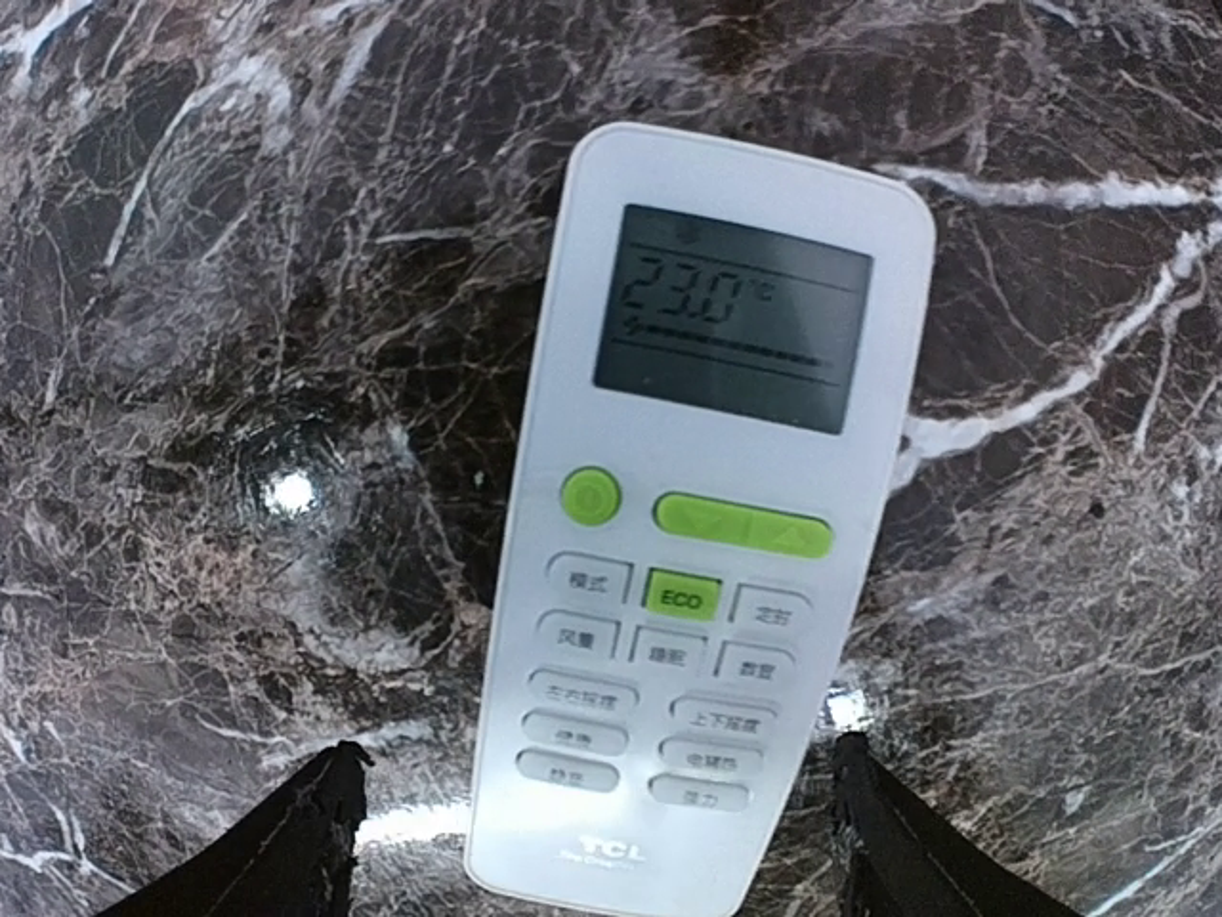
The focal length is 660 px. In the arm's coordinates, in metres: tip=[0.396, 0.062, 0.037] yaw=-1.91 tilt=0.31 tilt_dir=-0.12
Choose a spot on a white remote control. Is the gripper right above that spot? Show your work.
White remote control: pixel (699, 514)
Spot straight below the gripper: (598, 766)
Gap right in the image ≈ 0.015 m
Gap up in the image ≈ 0.044 m
Image right, in the arm's axes = (cos(yaw), sin(yaw)) = (cos(-1.91), sin(-1.91)) = (-0.333, -0.943)
Image up, in the arm's axes = (-sin(yaw), cos(yaw)) = (0.943, -0.333)
Move = gap right × image right + gap up × image up = 0.015 × (-0.333, -0.943) + 0.044 × (0.943, -0.333) = (0.036, -0.029) m
New position = tip + move = (0.396, 0.062) + (0.036, -0.029) = (0.432, 0.033) m
Distance to move = √(0.036² + (-0.029)²) = 0.046 m
Lined up (within 0.02 m)? 0.046 ≥ 0.02, so no
